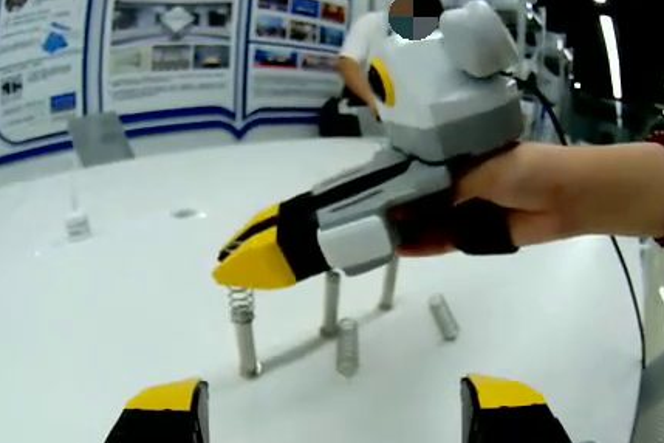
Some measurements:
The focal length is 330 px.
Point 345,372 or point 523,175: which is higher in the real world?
point 523,175

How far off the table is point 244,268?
9.9 centimetres

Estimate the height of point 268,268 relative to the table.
10.2 centimetres

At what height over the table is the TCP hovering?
8.5 centimetres

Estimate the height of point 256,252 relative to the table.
10.9 centimetres

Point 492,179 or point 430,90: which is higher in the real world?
point 430,90

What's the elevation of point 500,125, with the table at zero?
18.0 centimetres

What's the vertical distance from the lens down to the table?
18.4 centimetres

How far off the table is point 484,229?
12.0 centimetres

